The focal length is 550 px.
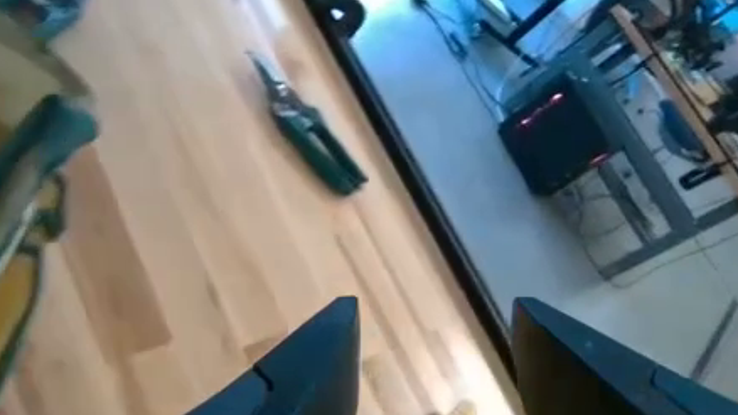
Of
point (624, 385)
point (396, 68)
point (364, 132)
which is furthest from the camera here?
point (396, 68)

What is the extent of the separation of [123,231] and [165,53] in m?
0.188

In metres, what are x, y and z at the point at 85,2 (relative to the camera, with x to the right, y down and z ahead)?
(-0.225, -0.163, 0.447)

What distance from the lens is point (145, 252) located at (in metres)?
0.368

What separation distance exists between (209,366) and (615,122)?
291.8 centimetres

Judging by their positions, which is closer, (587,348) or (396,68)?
(587,348)

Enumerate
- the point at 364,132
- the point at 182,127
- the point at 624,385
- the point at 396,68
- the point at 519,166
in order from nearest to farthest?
the point at 624,385
the point at 182,127
the point at 364,132
the point at 396,68
the point at 519,166

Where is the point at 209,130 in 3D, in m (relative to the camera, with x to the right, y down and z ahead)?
(-0.133, -0.064, 0.466)

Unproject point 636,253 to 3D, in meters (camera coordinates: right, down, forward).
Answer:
(1.535, 0.265, 3.052)

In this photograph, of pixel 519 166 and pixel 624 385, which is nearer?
pixel 624 385

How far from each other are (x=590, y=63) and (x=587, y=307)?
136.2 centimetres

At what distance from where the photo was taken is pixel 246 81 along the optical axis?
0.532 m

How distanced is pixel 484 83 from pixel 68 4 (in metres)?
3.177

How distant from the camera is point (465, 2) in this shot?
380.4cm

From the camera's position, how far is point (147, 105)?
1.430ft

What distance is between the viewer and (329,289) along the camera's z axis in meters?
0.460

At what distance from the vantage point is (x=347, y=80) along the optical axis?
653 millimetres

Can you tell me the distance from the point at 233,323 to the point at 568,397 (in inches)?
13.11

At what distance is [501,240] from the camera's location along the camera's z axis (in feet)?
8.405

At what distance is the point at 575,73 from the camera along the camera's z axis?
295.7cm

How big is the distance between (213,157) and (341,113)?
19.5cm

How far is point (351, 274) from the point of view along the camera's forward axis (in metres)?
0.486

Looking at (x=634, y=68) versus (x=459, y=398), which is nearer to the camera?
(x=459, y=398)
